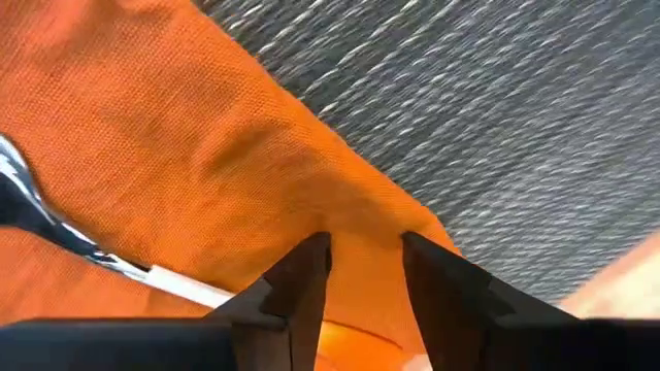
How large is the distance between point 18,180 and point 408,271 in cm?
10.6

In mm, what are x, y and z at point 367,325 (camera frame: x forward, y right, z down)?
(122, 13, 50)

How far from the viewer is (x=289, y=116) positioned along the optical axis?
0.285 feet

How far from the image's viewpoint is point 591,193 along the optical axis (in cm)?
13.8

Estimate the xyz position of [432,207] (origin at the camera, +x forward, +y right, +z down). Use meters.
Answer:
(0.117, 0.035, 0.007)

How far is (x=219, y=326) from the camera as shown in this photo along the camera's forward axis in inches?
1.36

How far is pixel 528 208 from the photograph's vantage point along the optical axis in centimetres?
13.1

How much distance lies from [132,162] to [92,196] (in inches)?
0.57

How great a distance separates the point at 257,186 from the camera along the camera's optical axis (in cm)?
9.6

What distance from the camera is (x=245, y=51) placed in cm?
7.8

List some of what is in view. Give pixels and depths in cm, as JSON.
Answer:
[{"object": "fork", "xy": [62, 239], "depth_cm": 9.1}]

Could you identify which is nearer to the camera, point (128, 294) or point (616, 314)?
point (128, 294)

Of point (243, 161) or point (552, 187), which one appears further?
point (552, 187)

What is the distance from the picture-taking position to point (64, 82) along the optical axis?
0.076 m

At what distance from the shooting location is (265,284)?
6.9cm

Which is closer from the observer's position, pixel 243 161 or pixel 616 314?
pixel 243 161

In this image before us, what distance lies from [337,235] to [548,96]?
82 mm

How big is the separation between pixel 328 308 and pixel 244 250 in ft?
0.117
